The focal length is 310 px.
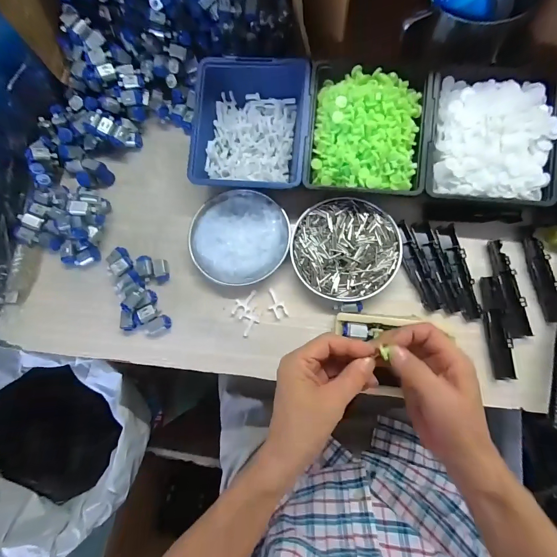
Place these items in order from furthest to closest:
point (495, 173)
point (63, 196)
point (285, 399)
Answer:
point (63, 196), point (495, 173), point (285, 399)

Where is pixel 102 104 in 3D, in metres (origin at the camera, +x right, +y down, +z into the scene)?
(-0.252, -0.250, 0.452)

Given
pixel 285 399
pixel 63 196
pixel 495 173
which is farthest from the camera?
pixel 63 196

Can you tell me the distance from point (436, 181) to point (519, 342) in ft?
0.709

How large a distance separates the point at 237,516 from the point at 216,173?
0.391 metres

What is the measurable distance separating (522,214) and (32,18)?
2.214 ft

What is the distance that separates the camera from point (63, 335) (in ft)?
1.418

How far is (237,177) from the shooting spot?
1.419ft

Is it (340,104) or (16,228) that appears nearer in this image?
(340,104)

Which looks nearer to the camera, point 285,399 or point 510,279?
point 285,399

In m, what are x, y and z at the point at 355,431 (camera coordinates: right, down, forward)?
(0.121, 0.241, 0.496)

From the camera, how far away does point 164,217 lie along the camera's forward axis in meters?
0.441

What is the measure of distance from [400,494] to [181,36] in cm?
67.7

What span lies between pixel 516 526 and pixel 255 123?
1.685 feet

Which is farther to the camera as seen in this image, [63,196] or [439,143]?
[63,196]

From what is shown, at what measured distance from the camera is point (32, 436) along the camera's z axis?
679 mm

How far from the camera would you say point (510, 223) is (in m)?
0.408

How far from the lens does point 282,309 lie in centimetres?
40.5

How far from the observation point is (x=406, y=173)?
381 millimetres

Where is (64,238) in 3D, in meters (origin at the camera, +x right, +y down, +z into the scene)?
(-0.298, -0.056, 0.438)

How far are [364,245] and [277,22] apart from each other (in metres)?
0.343

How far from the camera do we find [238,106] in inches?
17.91

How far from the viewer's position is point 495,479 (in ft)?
0.848
